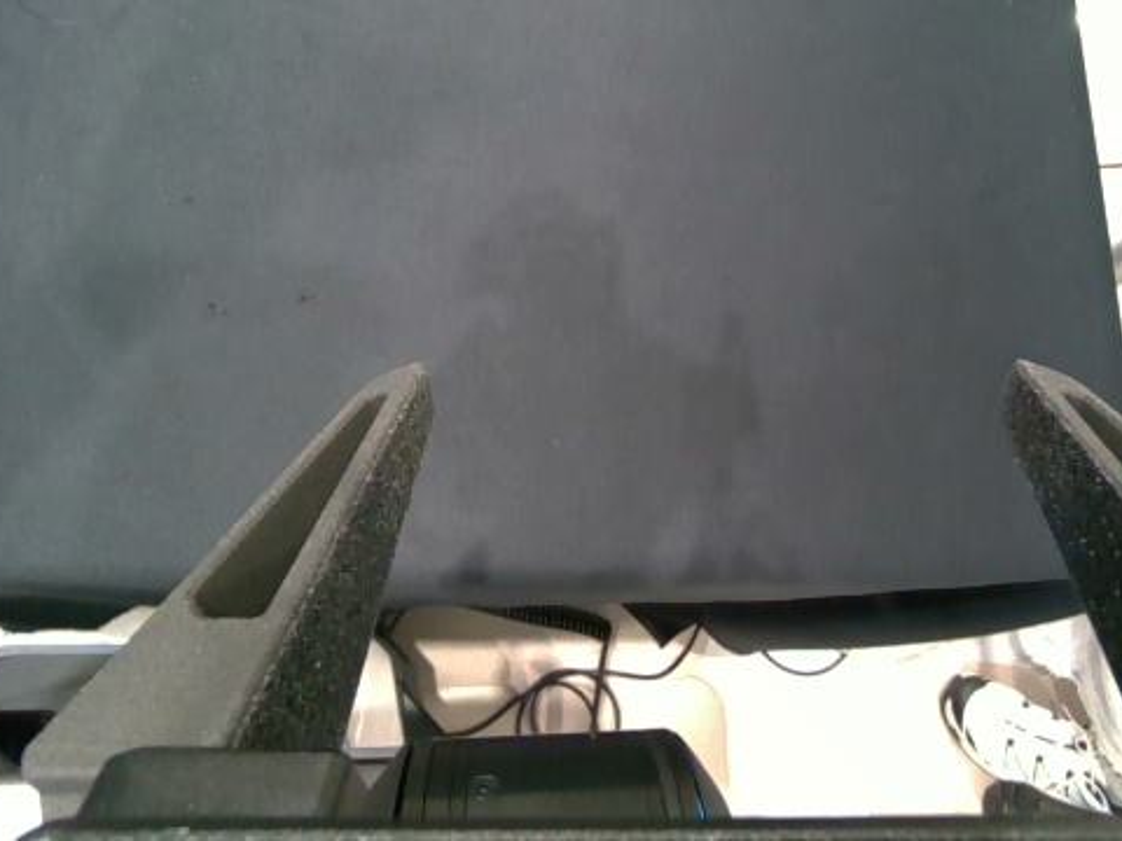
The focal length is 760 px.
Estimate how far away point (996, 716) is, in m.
1.090
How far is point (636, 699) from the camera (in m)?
1.030
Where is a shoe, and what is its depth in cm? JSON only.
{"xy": [1029, 746], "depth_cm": 106.7}
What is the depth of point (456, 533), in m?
0.285
